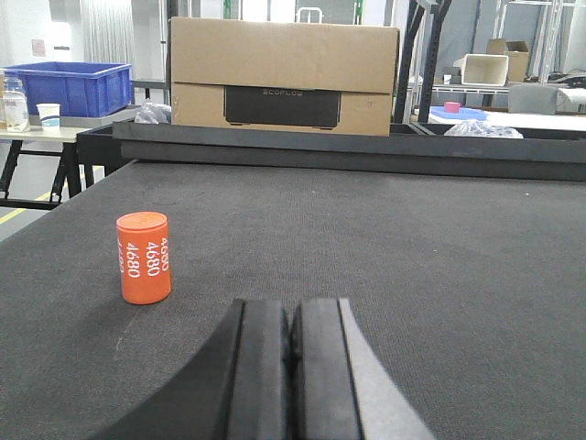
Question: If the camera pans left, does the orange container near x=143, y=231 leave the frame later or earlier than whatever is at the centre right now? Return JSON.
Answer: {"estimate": "later"}

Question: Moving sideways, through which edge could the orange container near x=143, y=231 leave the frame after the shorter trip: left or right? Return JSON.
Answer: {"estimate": "left"}

